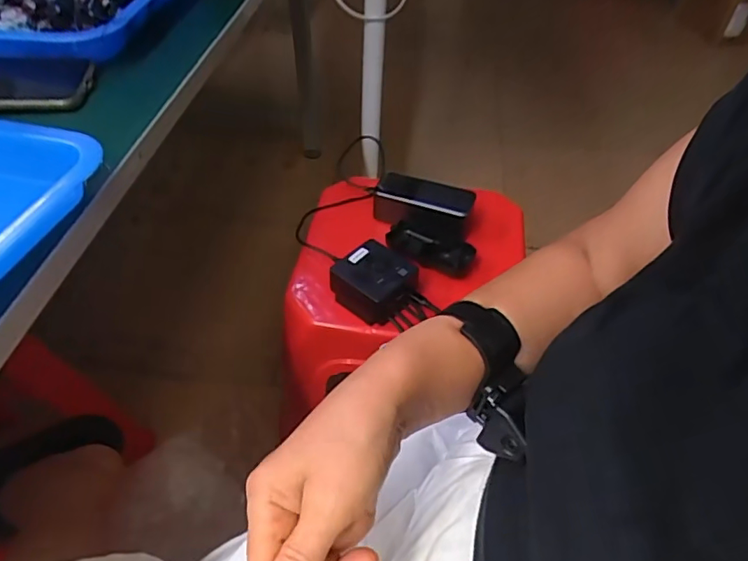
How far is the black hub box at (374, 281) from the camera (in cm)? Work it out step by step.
Endpoints: (337, 260), (402, 308)
Actual size ~ 9.3 cm
Size in the image = sqrt((402 - 337)**2 + (308 - 260)**2) = 81 px
Focal length ~ 530 px
Distance from the camera = focal length * actual size / size in the image = 530 * 9.3 / 81 = 60.9 cm
